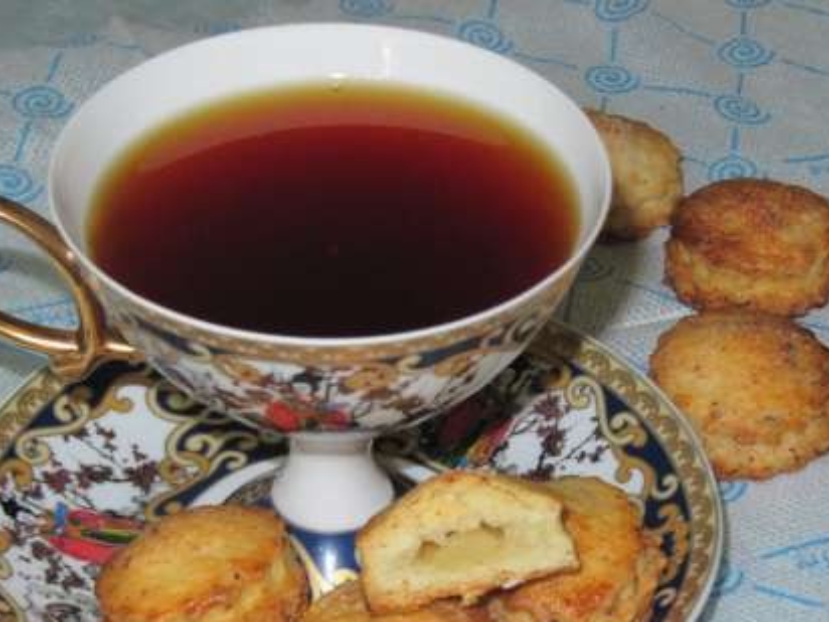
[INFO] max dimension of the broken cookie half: 3.7 centimeters.
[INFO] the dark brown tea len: 8.7 centimeters.
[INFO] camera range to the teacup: 38.1 centimeters.
